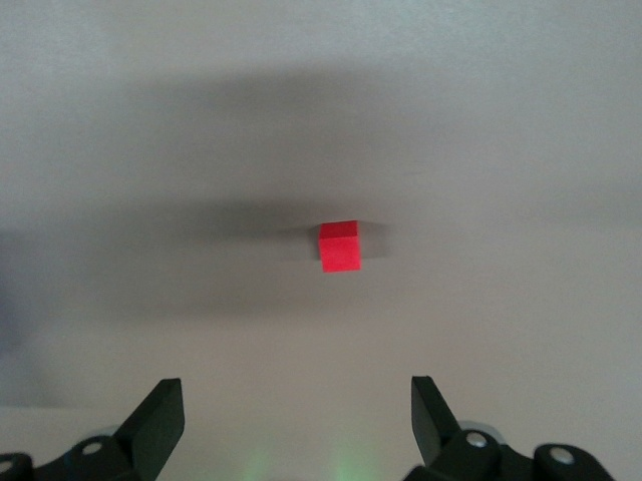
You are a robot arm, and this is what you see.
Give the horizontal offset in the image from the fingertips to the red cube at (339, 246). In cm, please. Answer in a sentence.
The side-to-side move that centers the gripper on the red cube at (339, 246) is 2.7 centimetres right.
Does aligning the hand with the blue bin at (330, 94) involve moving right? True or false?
I don't see the blue bin anywhere in the frame.
